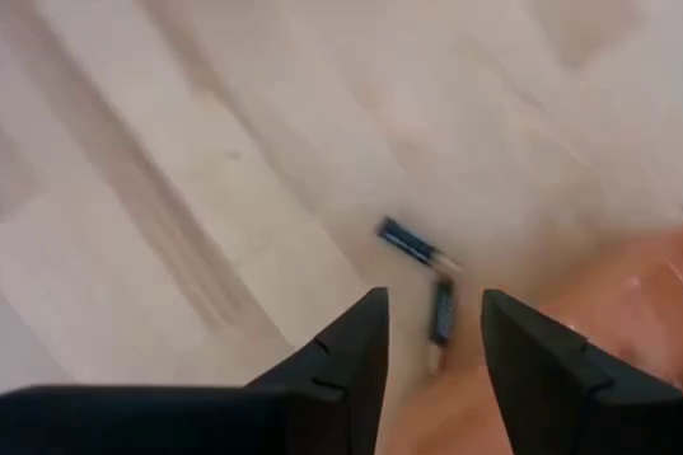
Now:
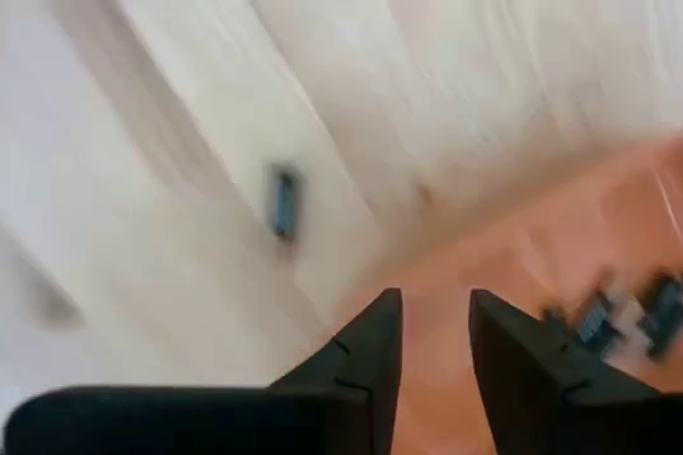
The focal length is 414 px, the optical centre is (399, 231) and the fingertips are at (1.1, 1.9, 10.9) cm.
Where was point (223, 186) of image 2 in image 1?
[259, 322]
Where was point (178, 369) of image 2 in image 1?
out of view
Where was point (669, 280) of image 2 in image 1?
out of view
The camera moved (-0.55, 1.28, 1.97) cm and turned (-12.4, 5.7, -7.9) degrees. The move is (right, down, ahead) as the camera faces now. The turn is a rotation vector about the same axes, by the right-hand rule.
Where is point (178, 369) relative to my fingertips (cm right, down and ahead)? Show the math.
In image 1: out of view, so can't triangulate
Depth ≈ 19.4 cm
Right of the camera = (x − centre x) × depth / focal length = (178 − 399) × 19.4 / 414 = -10.4 cm
Down from the camera = (y − centre y) × depth / focal length = (369 − 231) × 19.4 / 414 = 6.5 cm
From the fingertips = (right, down, depth) − fingertips = (-10.4, 6.5, 19.4) − (1.1, 1.9, 10.9) = (-11.5, 4.6, 8.5) cm
Would closing now pinch that exact spot? no
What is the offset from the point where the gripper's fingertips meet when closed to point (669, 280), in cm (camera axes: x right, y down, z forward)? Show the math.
In image 1: out of view, so can't triangulate
Depth ≈ 20.1 cm
Right of the camera ≈ 13.3 cm
Down from the camera ≈ 2.4 cm
From the fingertips = (right, down, depth) − fingertips = (13.3, 2.4, 20.1) − (1.1, 1.9, 10.9) = (12.2, 0.5, 9.2) cm
Would closing now pinch that exact spot? no
